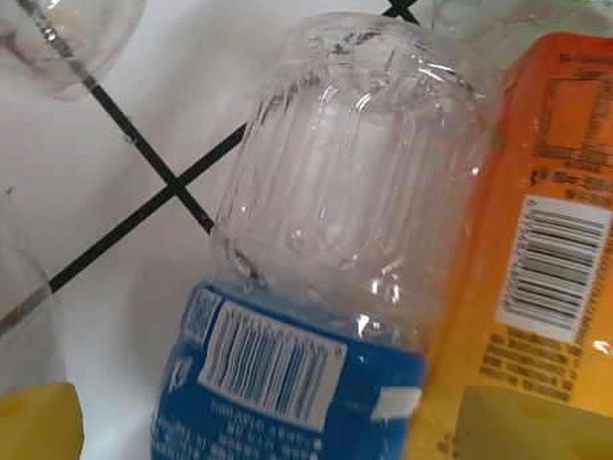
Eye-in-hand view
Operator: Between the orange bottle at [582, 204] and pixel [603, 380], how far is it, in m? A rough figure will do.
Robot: 0.04m
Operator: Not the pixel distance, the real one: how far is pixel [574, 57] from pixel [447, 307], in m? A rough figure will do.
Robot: 0.07m
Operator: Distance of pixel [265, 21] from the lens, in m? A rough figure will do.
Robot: 0.17m
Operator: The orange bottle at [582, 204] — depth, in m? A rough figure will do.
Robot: 0.13m
